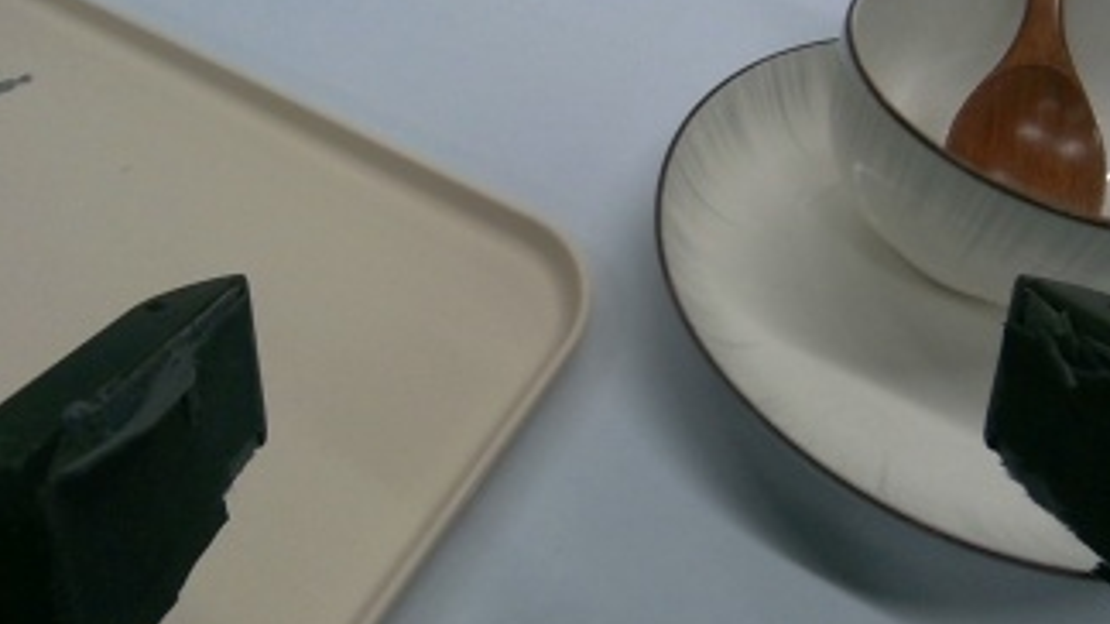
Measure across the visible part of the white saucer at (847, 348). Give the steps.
True span ≈ 14.7 cm
Edge pixels: (707, 101), (994, 552)
Span in the image = √((994 - 707)² + (552 - 101)²) = 535 px
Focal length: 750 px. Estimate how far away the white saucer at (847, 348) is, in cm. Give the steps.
Depth = focal length × true span / span in the image = 750 × 14.7 / 535 = 20.6 cm
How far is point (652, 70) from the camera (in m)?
0.300
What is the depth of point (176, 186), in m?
0.258
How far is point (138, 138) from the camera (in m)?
0.273
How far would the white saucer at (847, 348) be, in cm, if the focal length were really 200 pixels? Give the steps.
Depth = focal length × true span / span in the image = 200 × 14.7 / 535 = 5.5 cm
